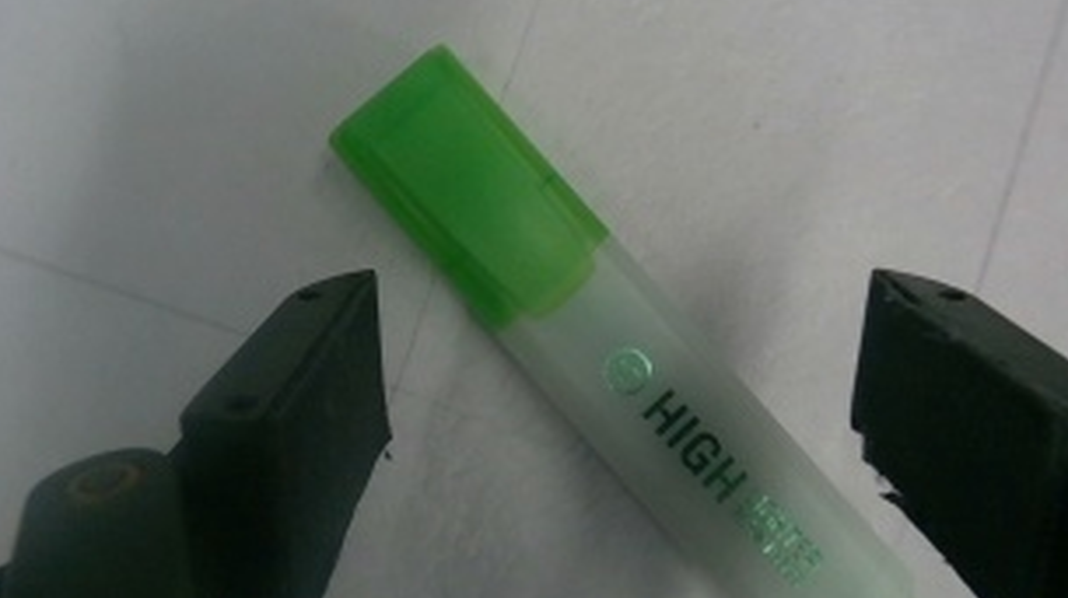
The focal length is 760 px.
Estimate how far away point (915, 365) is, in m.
0.087
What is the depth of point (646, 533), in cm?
13.0
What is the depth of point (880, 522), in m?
0.134
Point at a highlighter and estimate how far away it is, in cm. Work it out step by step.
Pixel: (635, 400)
Opposite edges: (575, 428), (688, 329)
Span in pixels = sqrt((688 - 575)^2 + (428 - 329)^2) = 150 px
Physical span: about 2.3 cm
Distance = focal length * physical span / span in pixels = 760 * 2.3 / 150 = 11.7 cm
